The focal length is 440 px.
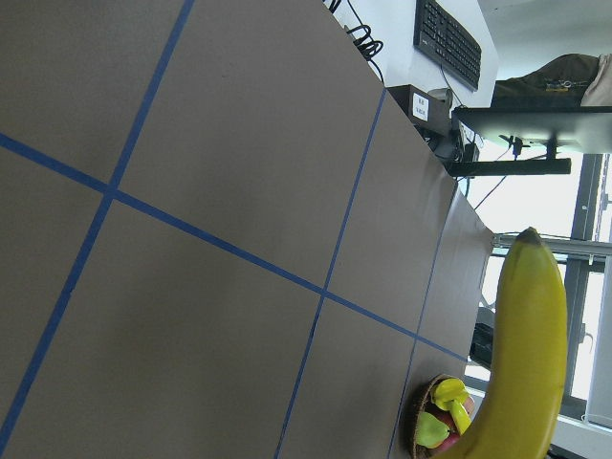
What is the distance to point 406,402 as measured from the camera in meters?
1.013

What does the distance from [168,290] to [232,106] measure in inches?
9.16

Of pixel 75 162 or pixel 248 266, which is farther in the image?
pixel 248 266

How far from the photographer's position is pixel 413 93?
0.986m

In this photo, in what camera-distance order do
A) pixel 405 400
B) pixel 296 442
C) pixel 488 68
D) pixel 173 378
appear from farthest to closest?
pixel 488 68, pixel 405 400, pixel 296 442, pixel 173 378

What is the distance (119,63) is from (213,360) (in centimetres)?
35.4

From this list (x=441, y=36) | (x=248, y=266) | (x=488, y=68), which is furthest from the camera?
(x=488, y=68)

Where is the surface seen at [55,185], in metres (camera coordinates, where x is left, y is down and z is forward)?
(0.224, -0.041, 0.396)

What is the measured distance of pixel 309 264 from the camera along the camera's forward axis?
0.689 m

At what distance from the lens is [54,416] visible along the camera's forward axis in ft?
1.353

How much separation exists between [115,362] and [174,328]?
0.241ft

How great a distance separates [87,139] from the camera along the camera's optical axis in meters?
0.414

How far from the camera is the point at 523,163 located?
3.706ft

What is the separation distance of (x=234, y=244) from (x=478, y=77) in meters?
1.180

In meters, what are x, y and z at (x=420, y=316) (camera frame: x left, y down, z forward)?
(-0.264, 0.198, 1.026)

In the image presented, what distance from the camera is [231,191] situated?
0.554 meters

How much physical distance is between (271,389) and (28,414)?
0.327m

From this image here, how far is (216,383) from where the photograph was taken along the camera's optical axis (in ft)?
1.851

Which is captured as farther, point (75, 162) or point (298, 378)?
point (298, 378)

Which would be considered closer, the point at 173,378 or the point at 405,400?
the point at 173,378

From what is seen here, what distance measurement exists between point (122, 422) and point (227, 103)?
375 millimetres

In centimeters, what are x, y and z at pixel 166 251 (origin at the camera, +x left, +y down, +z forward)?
(15.4, 2.3, 49.1)

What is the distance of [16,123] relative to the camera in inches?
14.49
